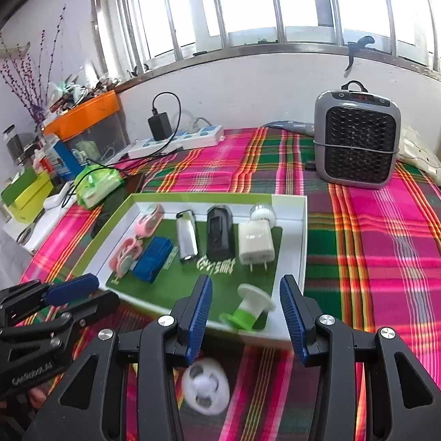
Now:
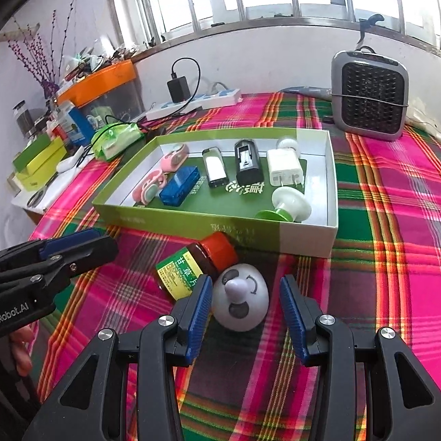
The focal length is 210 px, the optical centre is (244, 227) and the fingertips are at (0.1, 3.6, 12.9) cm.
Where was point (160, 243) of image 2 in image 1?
[137, 321]
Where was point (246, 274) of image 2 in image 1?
[210, 371]
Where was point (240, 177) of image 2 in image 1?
[210, 255]
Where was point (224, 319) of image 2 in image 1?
[192, 404]
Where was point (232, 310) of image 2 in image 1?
[198, 401]
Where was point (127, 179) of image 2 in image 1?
[104, 244]
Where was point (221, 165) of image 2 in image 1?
[193, 236]
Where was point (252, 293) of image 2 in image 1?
[214, 391]
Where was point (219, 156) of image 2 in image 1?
[193, 221]
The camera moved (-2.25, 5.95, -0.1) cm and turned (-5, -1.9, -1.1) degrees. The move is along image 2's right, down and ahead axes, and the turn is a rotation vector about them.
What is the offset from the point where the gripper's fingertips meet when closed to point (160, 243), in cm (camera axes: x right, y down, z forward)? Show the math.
Match in image 1: (137, 321)
Lens distortion: too large to triangulate
Depth by eye ≈ 18.1 cm
Right of the camera ≈ -7.7 cm
Down from the camera ≈ 1.5 cm
From the fingertips = (right, down, depth) - fingertips = (-7.7, 1.5, 18.1) - (0.1, 3.6, 12.9) = (-7.8, -2.1, 5.2) cm
Between the fingers? no
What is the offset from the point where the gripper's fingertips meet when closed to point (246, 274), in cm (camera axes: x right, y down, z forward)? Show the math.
Match in image 1: (210, 371)
Lens distortion: too large to triangulate
Depth by eye ≈ 12.8 cm
Right of the camera = (x - centre x) × depth / focal length = (246 - 244) × 12.8 / 210 = 0.1 cm
Down from the camera = (y - centre y) × depth / focal length = (274 - 227) × 12.8 / 210 = 2.9 cm
From the fingertips = (right, down, depth) - fingertips = (0.1, 2.9, 12.8) - (0.1, 3.6, 12.9) = (0.0, -0.7, -0.1) cm
Between the fingers? yes
